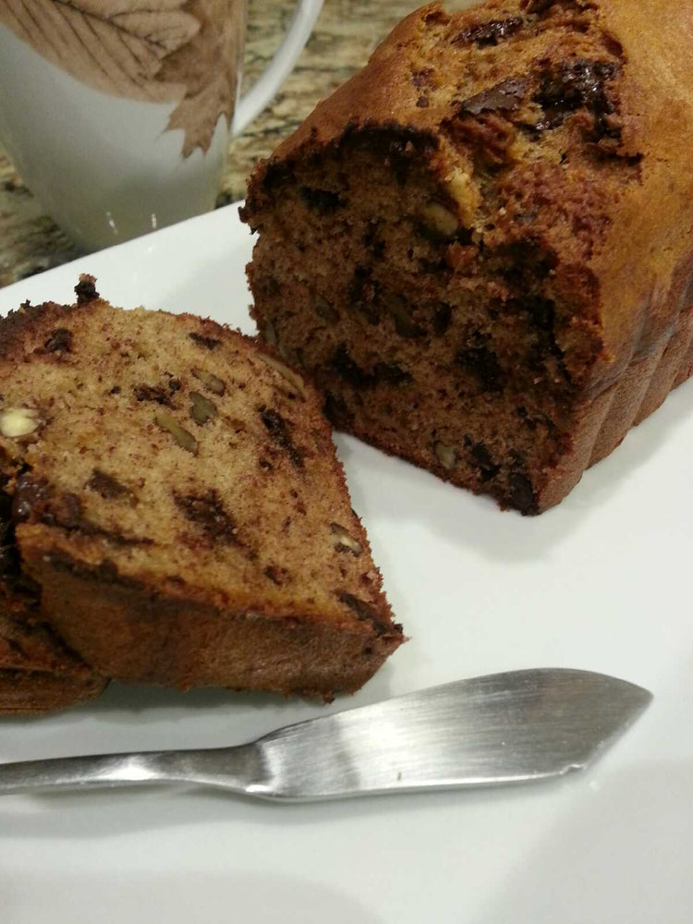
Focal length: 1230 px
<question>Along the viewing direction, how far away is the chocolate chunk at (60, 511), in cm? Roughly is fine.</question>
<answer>25 cm</answer>
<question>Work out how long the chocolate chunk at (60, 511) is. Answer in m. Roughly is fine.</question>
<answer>0.03 m</answer>
